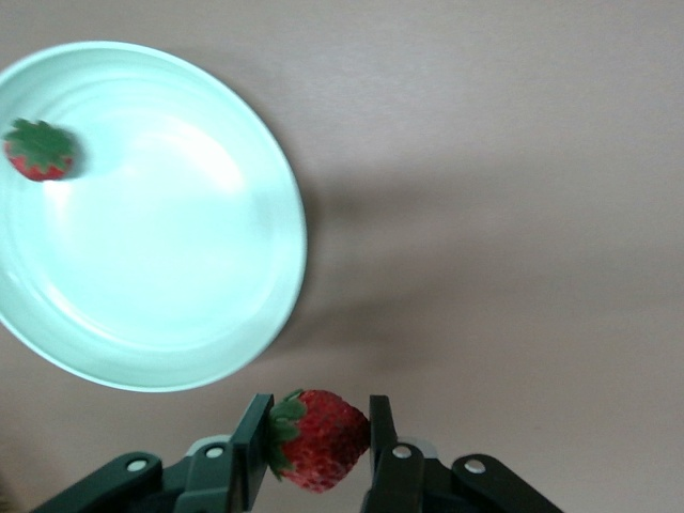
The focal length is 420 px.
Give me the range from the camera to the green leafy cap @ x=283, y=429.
0.137 m
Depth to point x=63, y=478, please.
0.308 m
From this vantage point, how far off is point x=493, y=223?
0.251 m
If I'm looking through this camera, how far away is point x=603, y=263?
0.255 m
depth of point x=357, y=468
0.299 m
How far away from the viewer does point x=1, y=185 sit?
0.237 m
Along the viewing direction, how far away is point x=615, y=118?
0.233 m
